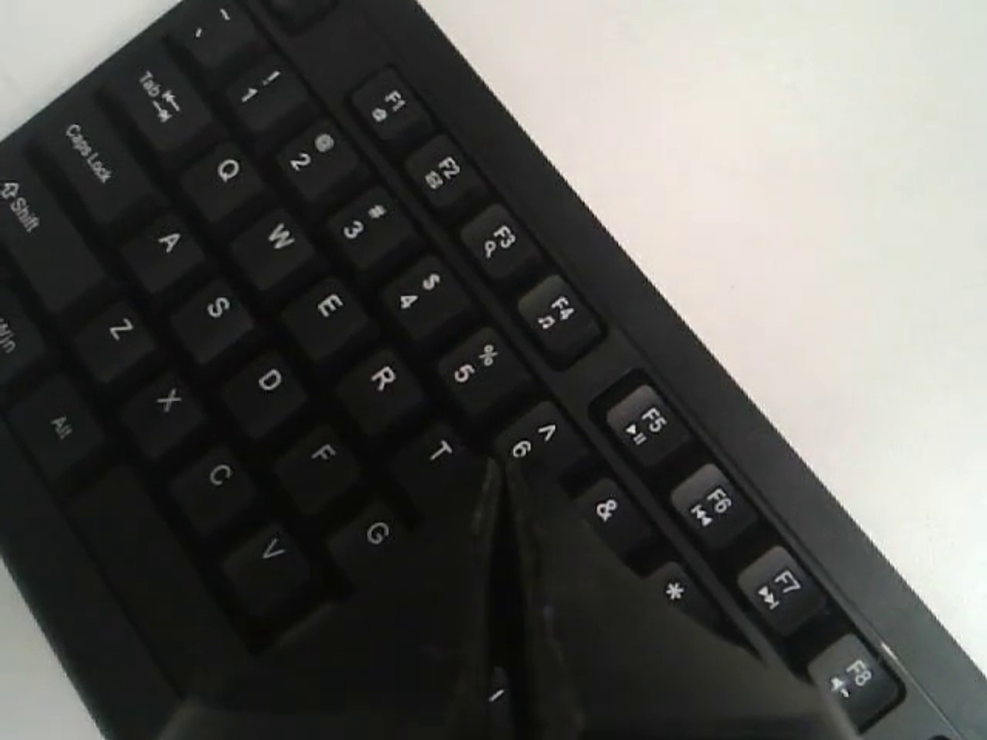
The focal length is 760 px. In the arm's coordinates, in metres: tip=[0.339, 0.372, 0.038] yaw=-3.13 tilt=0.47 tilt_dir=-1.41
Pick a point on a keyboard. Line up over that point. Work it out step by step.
Keyboard: pixel (303, 284)
Where the gripper would land: (508, 527)
Error right in the picture ≈ -0.044 m
Error up in the picture ≈ 0.049 m
Picture right, in the arm's axes = (cos(yaw), sin(yaw)) = (cos(-3.13), sin(-3.13)) = (-1.000, -0.012)
Picture up, in the arm's axes = (-sin(yaw), cos(yaw)) = (0.012, -1.000)
Move = error right × picture right + error up × picture up = -0.044 × (-1.000, -0.012) + 0.049 × (0.012, -1.000) = (0.045, -0.048) m
Goal = tip + move = (0.339, 0.372) + (0.045, -0.048) = (0.384, 0.324) m
Distance to move = √(0.045² + (-0.048)²) = 0.066 m
Lined up already (within 0.02 m)? 0.066 ≥ 0.02, so no
